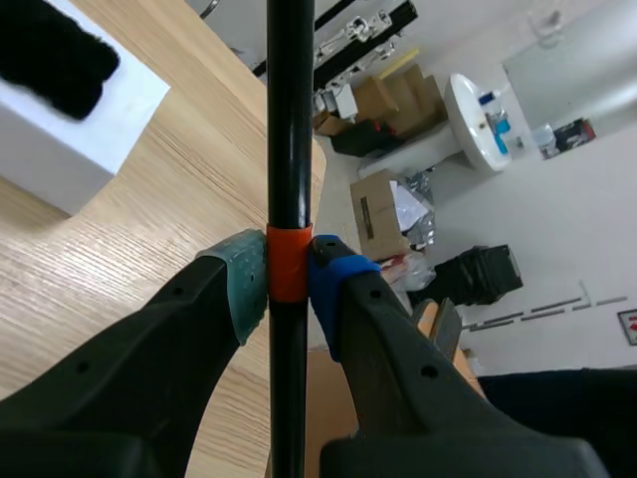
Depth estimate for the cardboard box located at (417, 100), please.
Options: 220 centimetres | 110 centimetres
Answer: 220 centimetres
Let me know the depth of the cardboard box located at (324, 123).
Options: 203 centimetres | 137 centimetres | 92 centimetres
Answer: 203 centimetres
